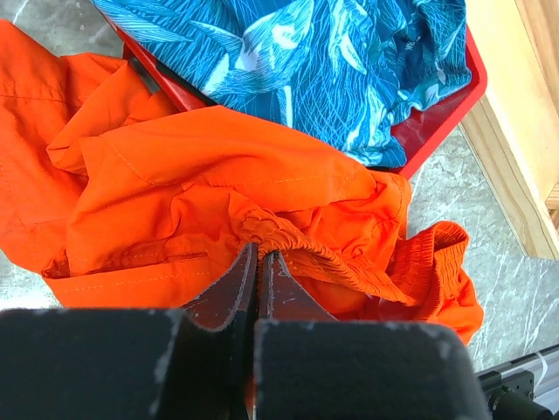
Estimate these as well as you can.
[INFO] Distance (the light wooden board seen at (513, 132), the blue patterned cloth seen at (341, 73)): 43.7 cm
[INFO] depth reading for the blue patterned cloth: 22.2 cm
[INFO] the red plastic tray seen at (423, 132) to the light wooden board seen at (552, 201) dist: 38.6 cm
